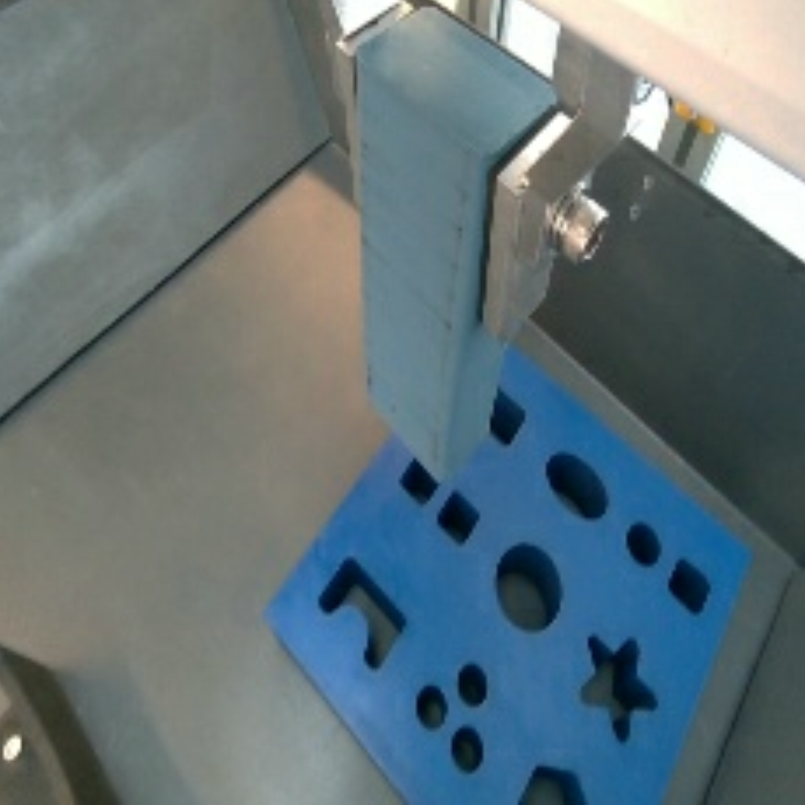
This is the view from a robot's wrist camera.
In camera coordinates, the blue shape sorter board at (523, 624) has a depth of 0.381 metres.
